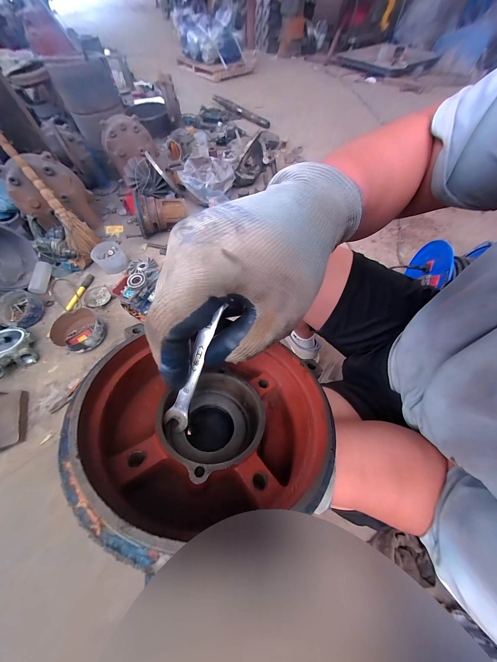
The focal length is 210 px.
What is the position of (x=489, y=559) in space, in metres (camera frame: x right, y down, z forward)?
(0.194, 0.184, 0.170)

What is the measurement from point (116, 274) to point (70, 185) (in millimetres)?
515

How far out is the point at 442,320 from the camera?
0.941ft

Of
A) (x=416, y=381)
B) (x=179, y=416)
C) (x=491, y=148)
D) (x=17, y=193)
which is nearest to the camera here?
(x=179, y=416)

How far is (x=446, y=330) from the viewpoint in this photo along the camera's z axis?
0.276m

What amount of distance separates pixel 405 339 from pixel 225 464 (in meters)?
0.367

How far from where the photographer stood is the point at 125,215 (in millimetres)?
1441

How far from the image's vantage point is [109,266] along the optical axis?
1162 millimetres

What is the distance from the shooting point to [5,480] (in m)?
0.729

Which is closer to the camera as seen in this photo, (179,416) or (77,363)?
(179,416)

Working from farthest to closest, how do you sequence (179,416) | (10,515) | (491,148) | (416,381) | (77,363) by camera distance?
(77,363), (10,515), (416,381), (491,148), (179,416)

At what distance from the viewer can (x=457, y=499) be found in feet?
0.692

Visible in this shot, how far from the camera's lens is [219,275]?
0.348 feet

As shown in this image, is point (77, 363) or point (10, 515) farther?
point (77, 363)

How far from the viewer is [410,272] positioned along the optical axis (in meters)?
0.918

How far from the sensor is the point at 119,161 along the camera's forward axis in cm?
136.3

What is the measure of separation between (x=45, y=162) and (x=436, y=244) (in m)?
1.907

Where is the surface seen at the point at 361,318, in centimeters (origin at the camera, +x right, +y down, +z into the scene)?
(23.1, -2.6, 43.2)

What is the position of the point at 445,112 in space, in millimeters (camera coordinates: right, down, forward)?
(191, -212, 205)

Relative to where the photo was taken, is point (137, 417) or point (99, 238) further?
point (99, 238)

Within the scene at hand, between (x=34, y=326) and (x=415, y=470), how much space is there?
145.5cm

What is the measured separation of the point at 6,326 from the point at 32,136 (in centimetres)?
99.0

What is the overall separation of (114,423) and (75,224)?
147.0cm
